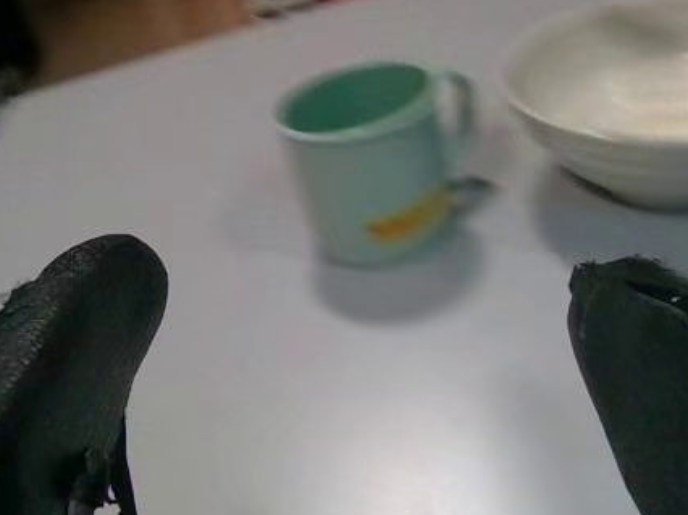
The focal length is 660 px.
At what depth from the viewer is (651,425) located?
0.269ft

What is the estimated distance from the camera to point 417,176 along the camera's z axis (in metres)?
0.309

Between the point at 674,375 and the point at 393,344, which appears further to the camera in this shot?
the point at 393,344

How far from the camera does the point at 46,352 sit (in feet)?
0.217

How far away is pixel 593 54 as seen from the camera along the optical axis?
14.64 inches

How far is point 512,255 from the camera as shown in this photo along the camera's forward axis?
32.0cm

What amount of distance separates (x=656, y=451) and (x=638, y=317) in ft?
0.052

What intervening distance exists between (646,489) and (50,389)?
2.79 inches

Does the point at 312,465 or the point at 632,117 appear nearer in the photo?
the point at 312,465

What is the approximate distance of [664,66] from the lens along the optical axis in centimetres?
36.6

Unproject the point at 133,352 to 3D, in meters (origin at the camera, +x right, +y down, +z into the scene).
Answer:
(-0.029, 0.013, 0.091)

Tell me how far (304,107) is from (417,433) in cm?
17.6

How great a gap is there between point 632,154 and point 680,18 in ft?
0.469

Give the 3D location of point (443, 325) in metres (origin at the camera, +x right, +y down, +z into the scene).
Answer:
(0.044, 0.030, 0.297)

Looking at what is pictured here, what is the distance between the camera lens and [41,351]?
66mm

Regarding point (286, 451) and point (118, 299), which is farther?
point (286, 451)

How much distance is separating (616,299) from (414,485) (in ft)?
0.558

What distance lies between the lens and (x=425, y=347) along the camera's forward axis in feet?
0.946

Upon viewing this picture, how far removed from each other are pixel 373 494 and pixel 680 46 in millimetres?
291

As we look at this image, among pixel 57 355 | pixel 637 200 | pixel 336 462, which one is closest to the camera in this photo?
pixel 57 355

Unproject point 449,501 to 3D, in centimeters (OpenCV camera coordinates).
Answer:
(3.6, 8.4, 23.3)

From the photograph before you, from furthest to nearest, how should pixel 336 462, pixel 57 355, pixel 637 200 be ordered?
pixel 637 200 → pixel 336 462 → pixel 57 355

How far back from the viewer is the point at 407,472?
24.5 cm
